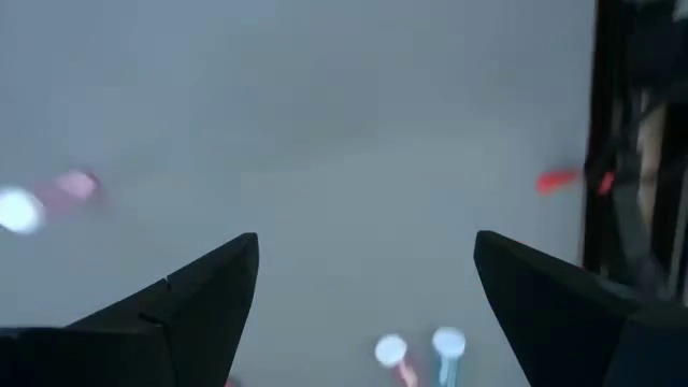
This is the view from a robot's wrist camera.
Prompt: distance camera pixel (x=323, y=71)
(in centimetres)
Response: Around 24.1 centimeters.

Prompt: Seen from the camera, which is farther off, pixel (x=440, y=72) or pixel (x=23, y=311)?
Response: Pixel (x=23, y=311) is further.

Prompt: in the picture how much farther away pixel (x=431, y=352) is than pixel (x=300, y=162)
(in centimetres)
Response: 5.5 centimeters behind.

